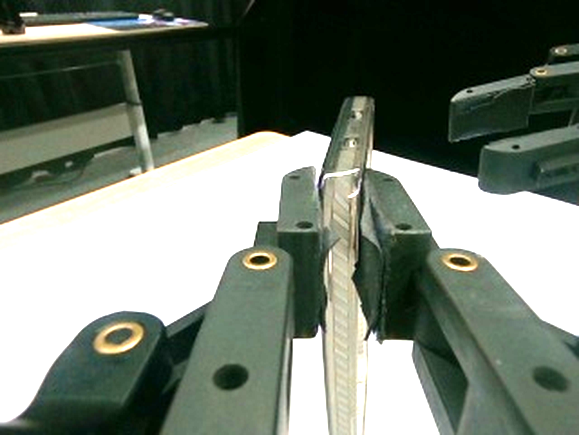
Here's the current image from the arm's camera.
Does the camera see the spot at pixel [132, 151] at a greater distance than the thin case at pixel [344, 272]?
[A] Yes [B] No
A
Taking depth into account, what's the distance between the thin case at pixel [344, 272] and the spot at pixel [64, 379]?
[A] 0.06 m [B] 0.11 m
A
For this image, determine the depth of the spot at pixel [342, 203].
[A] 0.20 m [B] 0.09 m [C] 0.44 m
B
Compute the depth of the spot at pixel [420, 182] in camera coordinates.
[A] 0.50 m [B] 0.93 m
A
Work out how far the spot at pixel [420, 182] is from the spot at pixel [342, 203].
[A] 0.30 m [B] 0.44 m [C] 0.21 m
B
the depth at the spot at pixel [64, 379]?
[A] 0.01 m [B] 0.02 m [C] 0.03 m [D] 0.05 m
D
